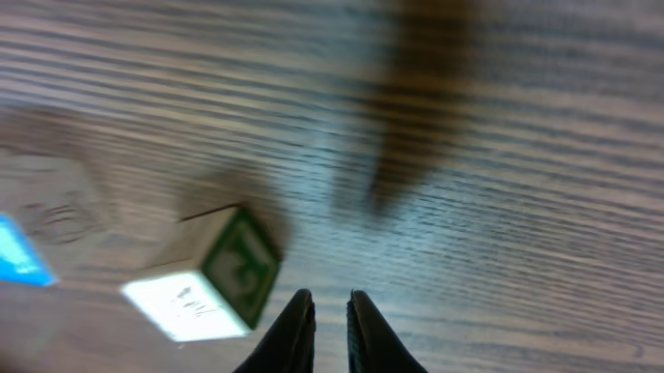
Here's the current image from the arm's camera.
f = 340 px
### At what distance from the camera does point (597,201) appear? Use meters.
Estimated at 0.085 meters.

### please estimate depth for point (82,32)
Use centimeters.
Maybe 8.7 centimeters.

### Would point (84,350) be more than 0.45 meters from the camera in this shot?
No.

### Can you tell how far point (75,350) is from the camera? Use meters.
Maybe 0.219 meters.

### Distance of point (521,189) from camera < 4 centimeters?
No.

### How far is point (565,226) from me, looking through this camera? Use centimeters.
Depth: 9.1 centimeters.

